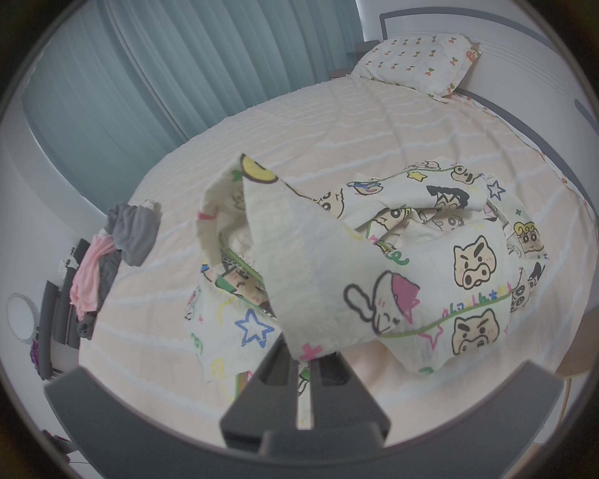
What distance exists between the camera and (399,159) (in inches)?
8.64

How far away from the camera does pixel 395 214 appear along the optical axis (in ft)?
0.434

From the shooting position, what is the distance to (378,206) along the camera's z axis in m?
0.131

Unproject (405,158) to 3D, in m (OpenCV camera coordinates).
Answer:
(0.173, -0.133, 0.217)

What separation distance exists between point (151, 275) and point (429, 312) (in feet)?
1.410

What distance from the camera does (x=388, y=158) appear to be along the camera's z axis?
0.748 ft

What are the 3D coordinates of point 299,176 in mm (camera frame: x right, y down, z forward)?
(1, -106, 259)

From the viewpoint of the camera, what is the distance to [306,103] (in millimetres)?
527

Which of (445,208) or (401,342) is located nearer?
(401,342)

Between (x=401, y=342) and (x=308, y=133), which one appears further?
(x=308, y=133)

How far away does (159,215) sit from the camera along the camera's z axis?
37.9 cm

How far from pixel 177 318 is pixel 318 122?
0.516 metres

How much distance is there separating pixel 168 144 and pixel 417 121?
1.724 m

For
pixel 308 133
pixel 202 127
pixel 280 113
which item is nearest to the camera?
pixel 308 133

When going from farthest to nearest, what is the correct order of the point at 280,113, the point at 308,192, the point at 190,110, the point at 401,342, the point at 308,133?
1. the point at 190,110
2. the point at 280,113
3. the point at 308,133
4. the point at 308,192
5. the point at 401,342

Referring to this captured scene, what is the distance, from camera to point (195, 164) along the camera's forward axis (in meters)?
0.499

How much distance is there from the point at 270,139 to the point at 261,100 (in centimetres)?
108.5

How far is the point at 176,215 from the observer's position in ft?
1.114

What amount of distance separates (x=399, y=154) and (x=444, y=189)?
15.1cm

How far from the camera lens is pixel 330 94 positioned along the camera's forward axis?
533mm

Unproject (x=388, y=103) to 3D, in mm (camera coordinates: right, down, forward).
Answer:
(269, -408, 352)

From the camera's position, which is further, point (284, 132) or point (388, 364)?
point (284, 132)

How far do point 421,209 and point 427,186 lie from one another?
1.09 inches
